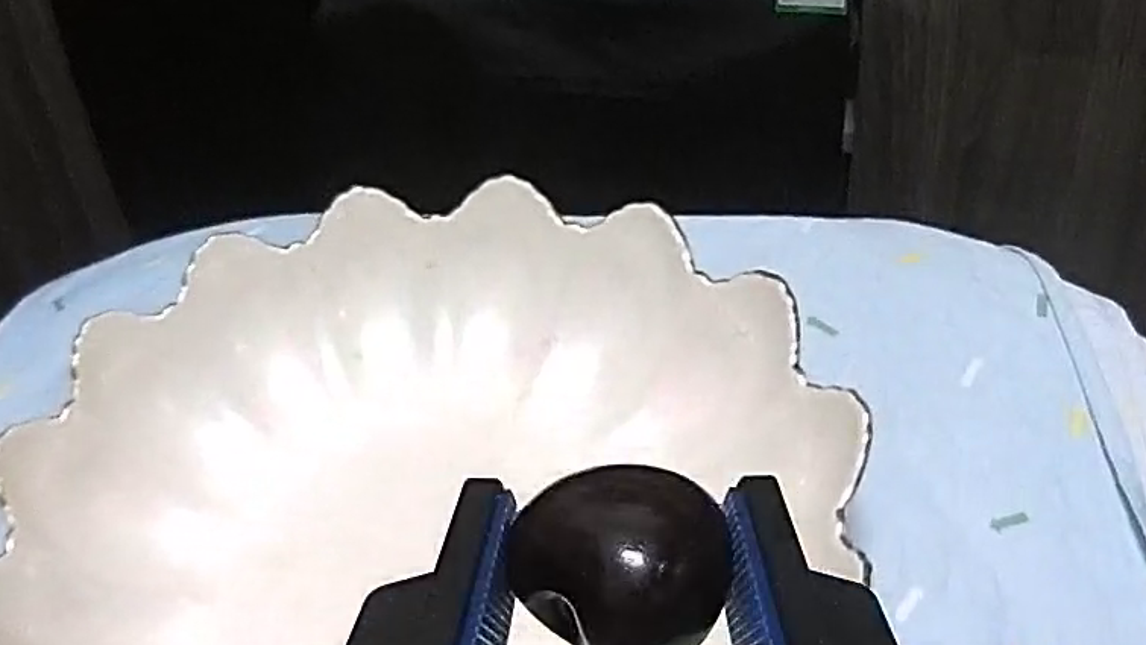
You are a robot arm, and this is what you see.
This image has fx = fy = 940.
[request] Quick check: width of the dark fruit at pixel (617, 559) (mm)?
[reply] 27 millimeters
[request] quick check: the white scalloped bowl or the dark fruit at pixel (617, 559) closer to cam?
[reply] the dark fruit
